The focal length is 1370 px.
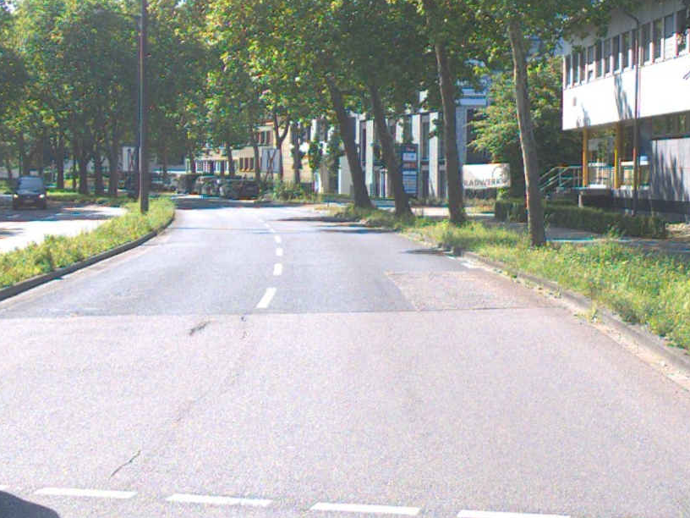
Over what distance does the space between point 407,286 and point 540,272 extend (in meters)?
2.10

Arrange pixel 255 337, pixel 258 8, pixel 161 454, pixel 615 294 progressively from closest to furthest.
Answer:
pixel 161 454 < pixel 255 337 < pixel 615 294 < pixel 258 8

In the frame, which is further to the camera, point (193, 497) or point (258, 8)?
point (258, 8)

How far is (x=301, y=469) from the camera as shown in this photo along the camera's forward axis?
287 inches

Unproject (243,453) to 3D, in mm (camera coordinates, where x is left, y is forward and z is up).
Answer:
(557, 7693, -1023)

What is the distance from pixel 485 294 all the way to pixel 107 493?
1072cm

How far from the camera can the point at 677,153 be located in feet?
162

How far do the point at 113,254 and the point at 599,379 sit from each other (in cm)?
1999

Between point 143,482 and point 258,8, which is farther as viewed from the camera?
point 258,8

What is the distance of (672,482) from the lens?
675cm

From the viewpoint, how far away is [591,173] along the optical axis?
7354 cm

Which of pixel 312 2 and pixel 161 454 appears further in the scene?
pixel 312 2

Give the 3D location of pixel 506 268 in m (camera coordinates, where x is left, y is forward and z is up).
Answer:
(-2.59, 21.87, -0.15)

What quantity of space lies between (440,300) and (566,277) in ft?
6.29

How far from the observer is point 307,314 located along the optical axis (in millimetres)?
15079

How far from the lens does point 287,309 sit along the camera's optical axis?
15760 millimetres

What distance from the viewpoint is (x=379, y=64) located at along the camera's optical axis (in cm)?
4590

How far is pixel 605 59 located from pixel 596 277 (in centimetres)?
4354

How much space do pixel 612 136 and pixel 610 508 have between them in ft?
181

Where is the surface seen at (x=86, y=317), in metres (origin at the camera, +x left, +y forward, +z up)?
(2.82, 15.20, -0.60)

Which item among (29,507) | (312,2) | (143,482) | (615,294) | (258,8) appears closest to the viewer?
(29,507)

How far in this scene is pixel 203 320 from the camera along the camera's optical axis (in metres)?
14.9

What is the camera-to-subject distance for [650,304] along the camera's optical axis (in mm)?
13085
